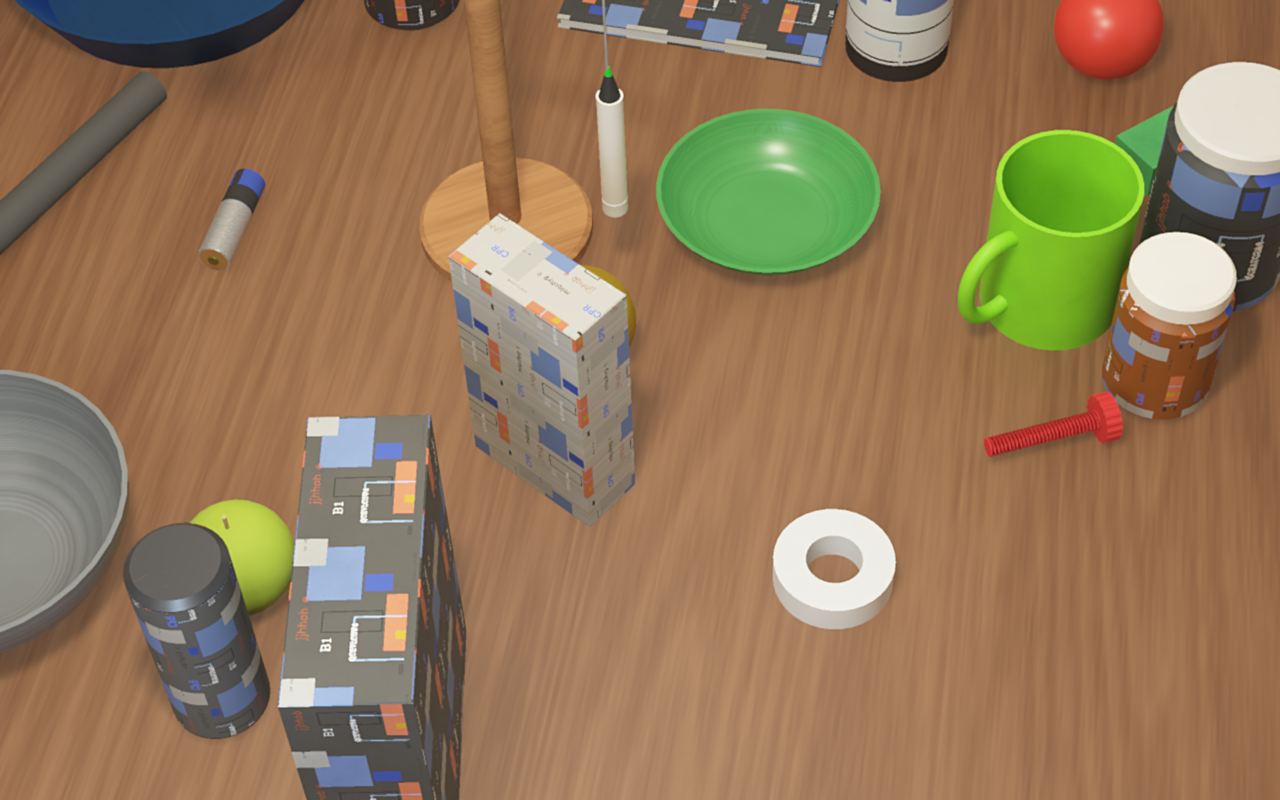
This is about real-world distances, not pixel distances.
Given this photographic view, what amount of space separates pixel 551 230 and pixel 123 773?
43.0cm

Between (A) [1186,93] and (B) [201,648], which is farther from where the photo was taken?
(A) [1186,93]

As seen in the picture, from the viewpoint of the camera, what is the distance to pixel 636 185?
1.418m

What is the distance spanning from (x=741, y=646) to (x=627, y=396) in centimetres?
15.0

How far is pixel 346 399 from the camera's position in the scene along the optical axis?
4.321 ft

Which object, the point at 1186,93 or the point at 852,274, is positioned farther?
the point at 852,274

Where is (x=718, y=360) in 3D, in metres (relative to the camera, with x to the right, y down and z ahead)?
(0.047, -0.024, 1.328)

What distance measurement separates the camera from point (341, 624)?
3.235ft

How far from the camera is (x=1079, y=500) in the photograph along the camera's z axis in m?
1.258

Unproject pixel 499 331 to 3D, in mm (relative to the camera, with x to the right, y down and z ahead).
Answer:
(-75, -37, 1175)

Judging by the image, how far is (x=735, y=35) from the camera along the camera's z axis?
4.884 ft

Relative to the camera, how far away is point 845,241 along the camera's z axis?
1361 millimetres

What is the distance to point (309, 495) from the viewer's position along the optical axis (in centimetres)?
103.0

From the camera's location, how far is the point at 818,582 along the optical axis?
1.206m

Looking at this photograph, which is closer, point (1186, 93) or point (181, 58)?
point (1186, 93)

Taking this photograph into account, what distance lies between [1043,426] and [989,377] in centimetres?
6.0

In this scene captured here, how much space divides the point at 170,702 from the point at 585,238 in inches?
15.66
